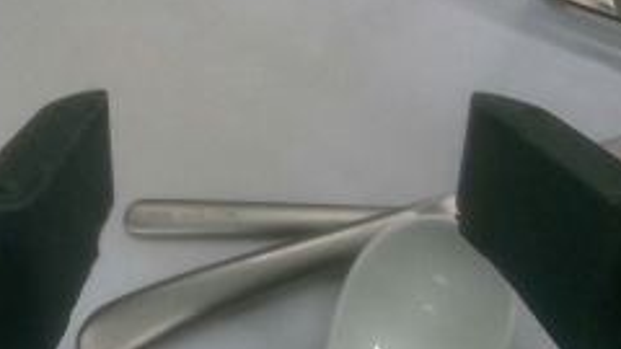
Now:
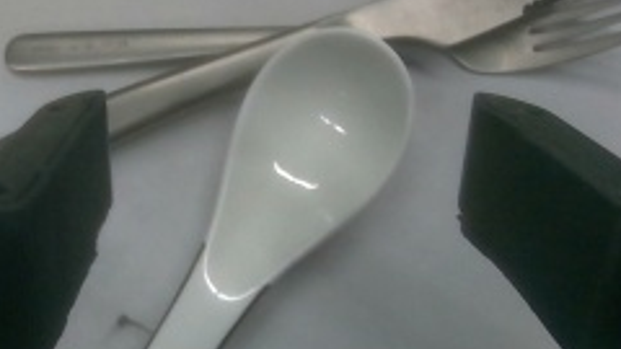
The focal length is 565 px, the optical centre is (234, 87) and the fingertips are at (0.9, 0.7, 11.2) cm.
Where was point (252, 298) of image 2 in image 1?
out of view
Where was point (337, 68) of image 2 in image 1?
[437, 253]
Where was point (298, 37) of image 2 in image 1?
[399, 219]
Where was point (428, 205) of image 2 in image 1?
out of view
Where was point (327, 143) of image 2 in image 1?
[428, 329]
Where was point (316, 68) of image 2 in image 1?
[419, 250]
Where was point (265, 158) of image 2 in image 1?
[366, 341]
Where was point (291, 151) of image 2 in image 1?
[391, 335]
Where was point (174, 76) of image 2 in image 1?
[280, 249]
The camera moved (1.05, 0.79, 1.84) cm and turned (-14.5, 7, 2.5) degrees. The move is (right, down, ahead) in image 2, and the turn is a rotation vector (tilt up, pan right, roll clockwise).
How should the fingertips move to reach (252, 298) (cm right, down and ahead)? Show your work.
Match in image 1: out of view, so can't triangulate
Depth ≈ 14.1 cm
Right of the camera = (x - centre x) × depth / focal length = (252 - 234) × 14.1 / 565 = 0.4 cm
Down from the camera = (y - centre y) × depth / focal length = (298 - 87) × 14.1 / 565 = 5.3 cm
From the fingertips = (right, down, depth) - fingertips = (0.4, 5.3, 14.1) - (0.9, 0.7, 11.2) = (-0.5, 4.6, 2.9) cm
Is that point where the fingertips would close? no
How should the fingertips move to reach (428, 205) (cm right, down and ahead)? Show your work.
Match in image 1: out of view, so can't triangulate
Depth ≈ 15.2 cm
Right of the camera = (x - centre x) × depth / focal length = (428 - 234) × 15.2 / 565 = 5.2 cm
Down from the camera = (y - centre y) × depth / focal length = (205 - 87) × 15.2 / 565 = 3.2 cm
From the fingertips = (right, down, depth) - fingertips = (5.2, 3.2, 15.2) - (0.9, 0.7, 11.2) = (4.3, 2.5, 4.0) cm
Is that point where the fingertips would close? no
